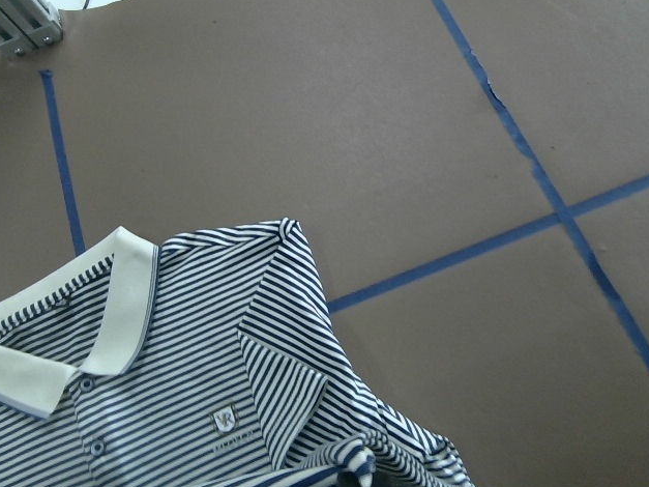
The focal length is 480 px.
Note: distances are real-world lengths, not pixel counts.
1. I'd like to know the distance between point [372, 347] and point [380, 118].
20.5 cm
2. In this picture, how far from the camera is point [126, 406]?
37.6 cm
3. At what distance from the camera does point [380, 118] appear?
43.6 cm
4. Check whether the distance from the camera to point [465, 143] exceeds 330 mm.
Yes
